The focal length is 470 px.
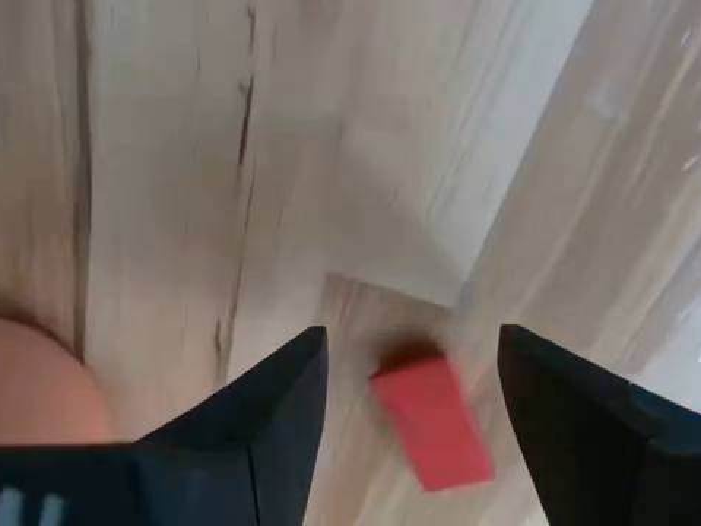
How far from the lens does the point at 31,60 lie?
0.098m

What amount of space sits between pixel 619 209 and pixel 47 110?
0.124m

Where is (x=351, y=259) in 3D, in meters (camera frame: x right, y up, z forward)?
(0.000, 0.001, 0.111)

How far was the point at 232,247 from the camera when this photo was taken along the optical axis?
0.367 feet

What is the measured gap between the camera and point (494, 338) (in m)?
0.117

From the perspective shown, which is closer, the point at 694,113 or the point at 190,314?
the point at 694,113

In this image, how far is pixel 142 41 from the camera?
0.309ft

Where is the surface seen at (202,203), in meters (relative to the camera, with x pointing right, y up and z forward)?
(-0.033, 0.013, 0.108)

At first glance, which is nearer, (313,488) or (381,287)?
(381,287)

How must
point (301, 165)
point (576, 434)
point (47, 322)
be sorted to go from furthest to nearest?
point (47, 322), point (301, 165), point (576, 434)

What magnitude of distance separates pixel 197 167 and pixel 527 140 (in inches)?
2.77

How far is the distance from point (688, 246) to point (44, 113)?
14.4 cm

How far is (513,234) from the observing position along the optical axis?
0.105 m

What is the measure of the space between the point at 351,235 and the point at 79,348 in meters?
0.080

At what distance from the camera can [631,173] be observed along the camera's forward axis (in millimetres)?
97

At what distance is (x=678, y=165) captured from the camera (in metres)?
0.095

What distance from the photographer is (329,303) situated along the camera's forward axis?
0.116 meters

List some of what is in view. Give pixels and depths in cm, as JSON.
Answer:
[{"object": "red eraser", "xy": [431, 421], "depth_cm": 12.2}]
